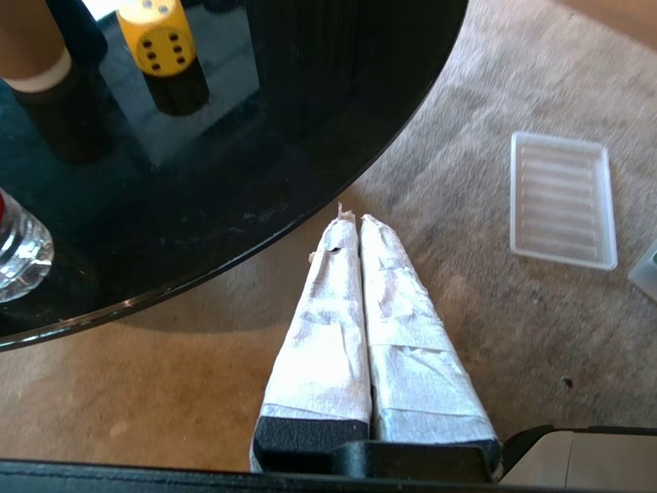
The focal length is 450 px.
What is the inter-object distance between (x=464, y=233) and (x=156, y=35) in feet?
2.028

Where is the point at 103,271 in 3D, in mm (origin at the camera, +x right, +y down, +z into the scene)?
(-153, 17, 295)

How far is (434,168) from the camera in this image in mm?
862

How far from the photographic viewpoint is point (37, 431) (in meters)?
0.645

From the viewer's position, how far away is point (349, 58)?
0.391m

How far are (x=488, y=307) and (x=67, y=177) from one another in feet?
2.128

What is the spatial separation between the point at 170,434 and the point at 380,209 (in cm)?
51.3

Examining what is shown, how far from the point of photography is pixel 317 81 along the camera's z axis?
0.377 m

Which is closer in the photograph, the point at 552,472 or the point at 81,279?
the point at 81,279

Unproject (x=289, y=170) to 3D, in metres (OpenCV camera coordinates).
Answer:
(-0.030, -0.057, 0.336)

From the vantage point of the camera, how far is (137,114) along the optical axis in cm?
35.6

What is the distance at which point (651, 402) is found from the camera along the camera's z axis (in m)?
0.694

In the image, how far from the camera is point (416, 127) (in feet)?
2.969

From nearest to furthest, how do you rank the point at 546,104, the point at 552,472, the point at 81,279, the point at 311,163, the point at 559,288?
the point at 81,279, the point at 311,163, the point at 552,472, the point at 559,288, the point at 546,104

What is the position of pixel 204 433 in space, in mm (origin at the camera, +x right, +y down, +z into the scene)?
(-187, 280, 653)

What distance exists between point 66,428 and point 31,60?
1.793 feet

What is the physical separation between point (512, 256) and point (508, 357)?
0.179 m

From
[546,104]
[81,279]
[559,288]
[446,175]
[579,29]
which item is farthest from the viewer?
[579,29]

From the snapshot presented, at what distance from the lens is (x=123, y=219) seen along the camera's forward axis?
0.314 meters

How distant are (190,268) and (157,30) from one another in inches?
7.25

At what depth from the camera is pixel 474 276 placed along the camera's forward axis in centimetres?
77.3

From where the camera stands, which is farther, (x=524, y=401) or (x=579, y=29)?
(x=579, y=29)

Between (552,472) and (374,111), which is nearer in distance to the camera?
(374,111)
